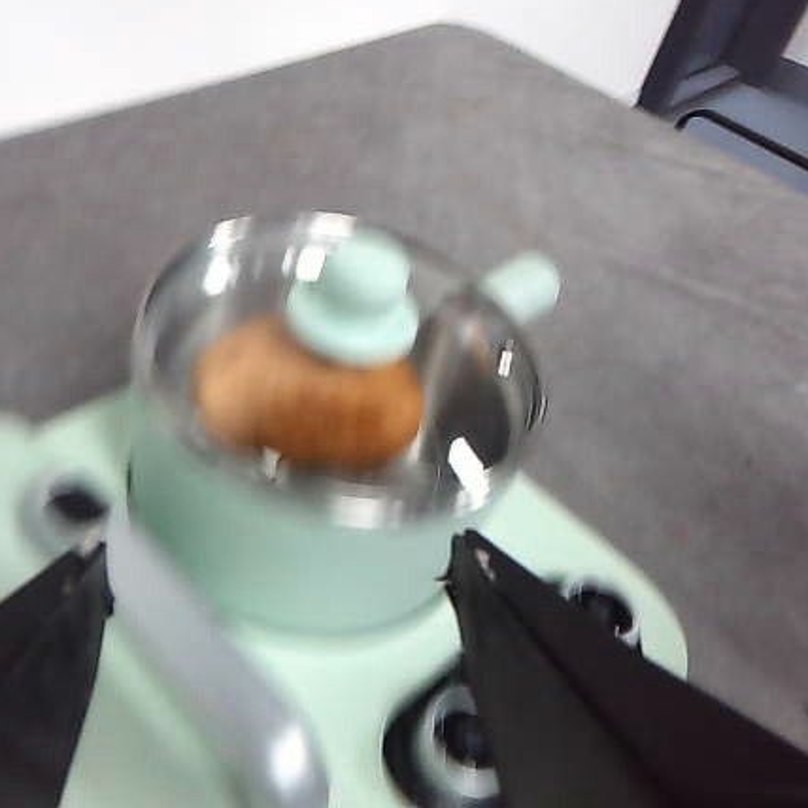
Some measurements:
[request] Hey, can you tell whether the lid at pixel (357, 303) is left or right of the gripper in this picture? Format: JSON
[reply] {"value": "right"}
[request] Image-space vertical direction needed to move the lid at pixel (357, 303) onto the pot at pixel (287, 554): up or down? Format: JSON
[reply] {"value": "down"}
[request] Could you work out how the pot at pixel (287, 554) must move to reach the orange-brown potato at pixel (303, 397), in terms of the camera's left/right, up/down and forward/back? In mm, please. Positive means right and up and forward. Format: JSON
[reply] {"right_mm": 6, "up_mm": 53, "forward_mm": 29}
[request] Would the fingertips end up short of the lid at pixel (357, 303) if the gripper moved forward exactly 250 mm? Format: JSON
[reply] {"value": false}
